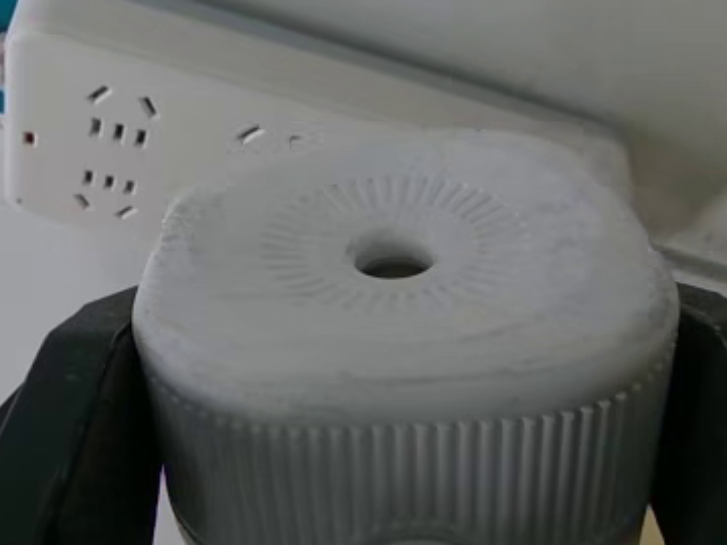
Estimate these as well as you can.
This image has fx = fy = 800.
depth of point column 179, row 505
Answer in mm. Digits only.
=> 86
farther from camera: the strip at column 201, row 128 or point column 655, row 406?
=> strip at column 201, row 128
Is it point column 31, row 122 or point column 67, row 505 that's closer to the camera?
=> point column 67, row 505
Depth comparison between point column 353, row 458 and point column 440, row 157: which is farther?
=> point column 440, row 157
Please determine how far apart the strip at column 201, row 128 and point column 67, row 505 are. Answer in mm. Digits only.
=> 173
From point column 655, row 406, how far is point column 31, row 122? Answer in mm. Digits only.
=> 197
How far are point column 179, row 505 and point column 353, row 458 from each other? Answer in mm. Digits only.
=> 25
